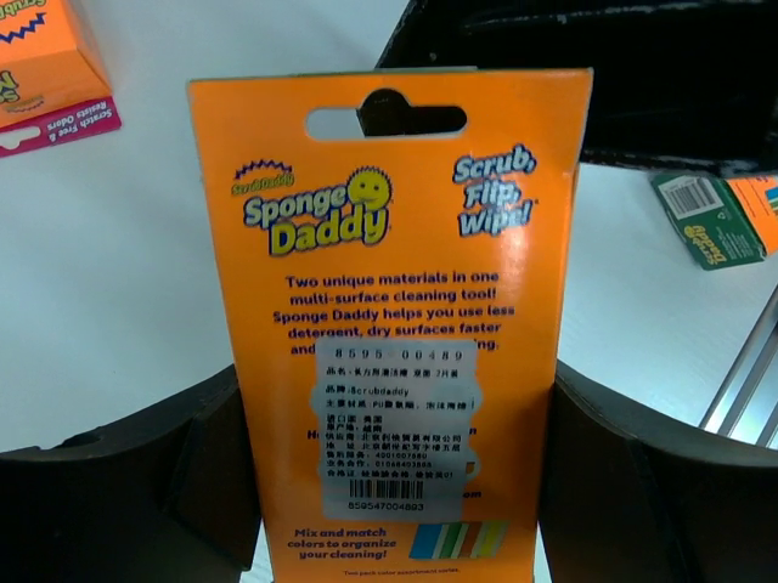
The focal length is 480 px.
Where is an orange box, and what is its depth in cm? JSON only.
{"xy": [52, 72], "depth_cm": 20.6}
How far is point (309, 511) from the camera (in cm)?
10.6
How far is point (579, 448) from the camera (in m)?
0.09
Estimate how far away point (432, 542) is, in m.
0.11
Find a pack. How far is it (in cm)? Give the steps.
Location: (393, 264)
Opposite edges: (229, 326), (558, 326)
Apparent size = 558 - 229 = 329 px
Physical size ~ 6.4 cm
Depth = focal length * physical size / apparent size = 480 * 6.4 / 329 = 9.3 cm
